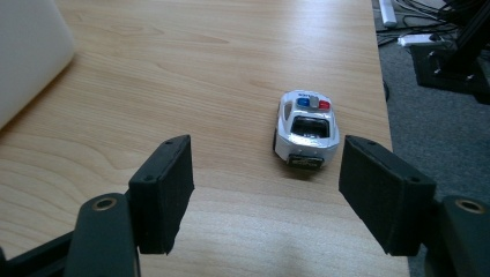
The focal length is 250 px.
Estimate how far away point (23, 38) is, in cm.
18.3
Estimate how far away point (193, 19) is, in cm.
28.5
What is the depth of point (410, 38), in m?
1.335
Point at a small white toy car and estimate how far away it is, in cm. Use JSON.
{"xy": [306, 135], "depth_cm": 15.7}
